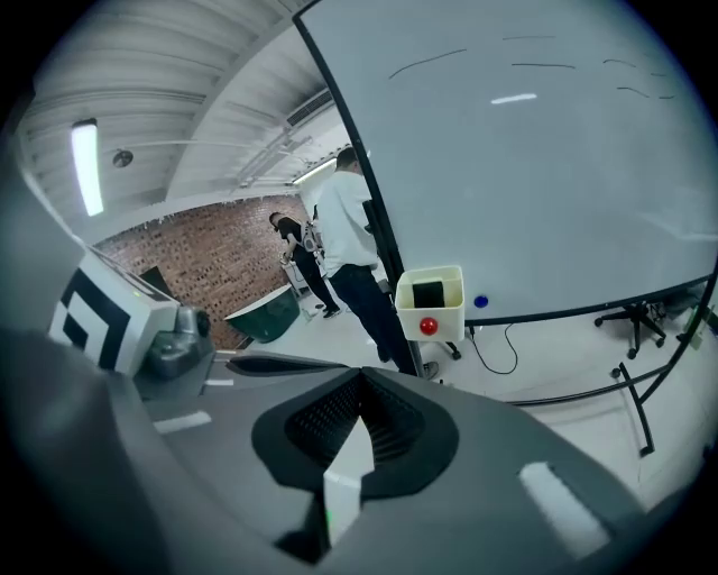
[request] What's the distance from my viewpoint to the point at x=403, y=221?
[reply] Around 12.4 inches.
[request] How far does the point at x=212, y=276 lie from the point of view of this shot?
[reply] Around 93.3 inches.
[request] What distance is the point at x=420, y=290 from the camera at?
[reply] Around 11.1 inches.
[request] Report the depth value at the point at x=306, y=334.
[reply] Around 90.0 inches.
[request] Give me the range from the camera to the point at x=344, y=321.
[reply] Around 85.4 inches.
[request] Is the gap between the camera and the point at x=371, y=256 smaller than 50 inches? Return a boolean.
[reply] True
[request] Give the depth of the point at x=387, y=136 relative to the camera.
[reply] Around 9.5 inches.
